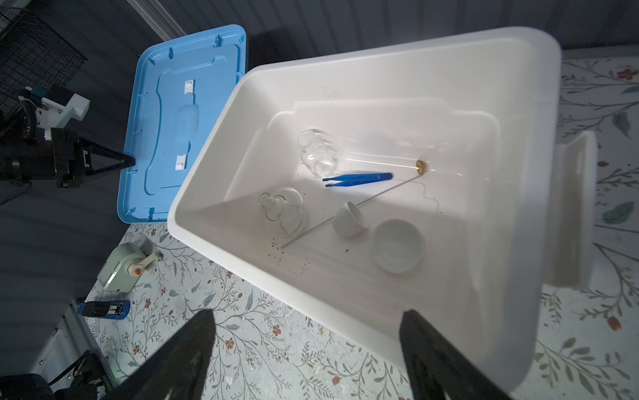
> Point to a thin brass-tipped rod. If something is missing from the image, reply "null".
[389, 189]
